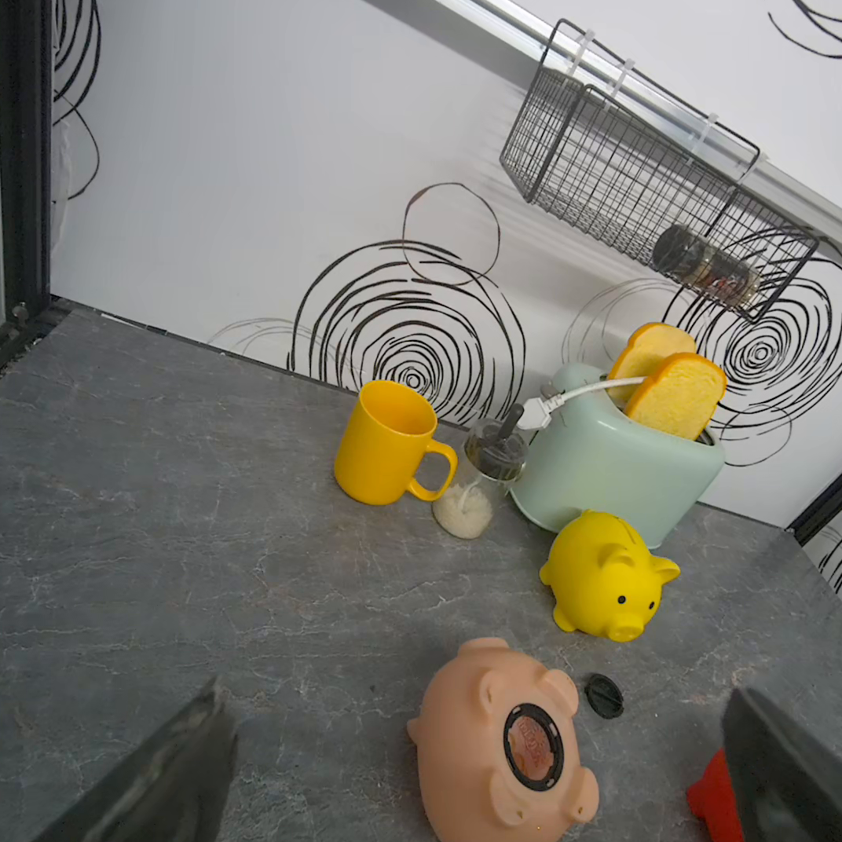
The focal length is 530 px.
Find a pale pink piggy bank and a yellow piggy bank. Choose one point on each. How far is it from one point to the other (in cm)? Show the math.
Pale pink piggy bank: pixel (508, 787), depth ≈ 29.8 cm
Yellow piggy bank: pixel (602, 574), depth ≈ 48.8 cm
Difference across the image ≈ 11.4 cm
Depth difference = 48.8 - 29.8 = 19.0 cm
Straight-line distance = sqrt(difference across the image^2 + depth difference^2) = sqrt(11.4^2 + 19.0^2) = 22.2 cm
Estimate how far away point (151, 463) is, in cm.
46.7
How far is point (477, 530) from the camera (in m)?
0.563
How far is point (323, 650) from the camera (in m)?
0.409
